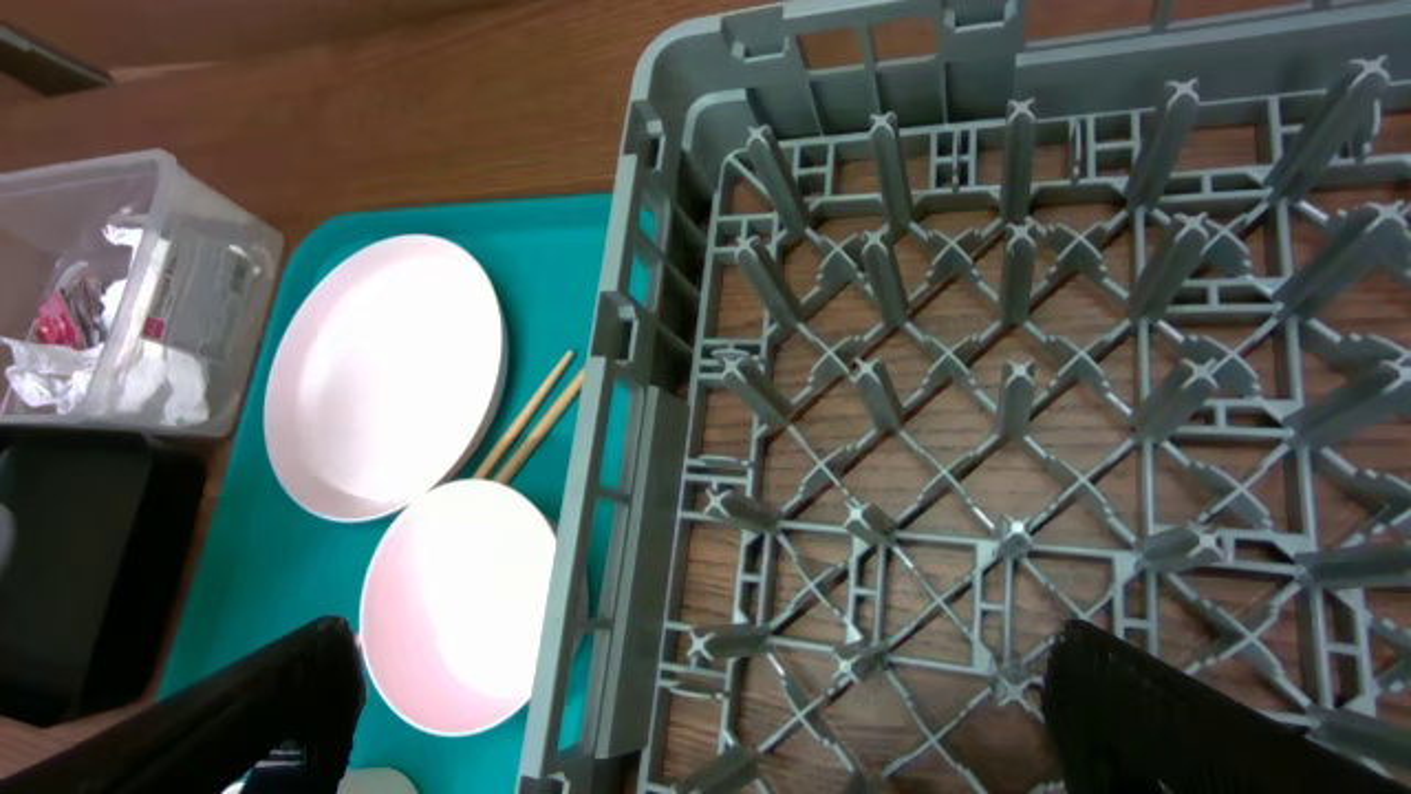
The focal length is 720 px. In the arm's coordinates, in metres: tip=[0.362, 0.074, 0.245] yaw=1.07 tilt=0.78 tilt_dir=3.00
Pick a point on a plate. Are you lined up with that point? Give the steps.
Plate: pixel (389, 360)
Going straight down, the gripper lands at: (882, 626)
Gap right in the image ≈ -0.307 m
Gap up in the image ≈ 0.161 m
Image right, in the arm's axes = (cos(yaw), sin(yaw)) = (cos(1.07), sin(1.07)) = (0.480, 0.877)
Image up, in the arm's axes = (-sin(yaw), cos(yaw)) = (-0.877, 0.480)
Move = gap right * image right + gap up * image up = -0.307 * (0.480, 0.877) + 0.161 * (-0.877, 0.480) = (-0.289, -0.192) m
New position = tip + move = (0.362, 0.074) + (-0.289, -0.192) = (0.073, -0.118) m
Distance to move = sqrt((-0.289)^2 + (-0.192)^2) = 0.347 m
Lined up (within 0.02 m)? 0.347 >= 0.02, so no
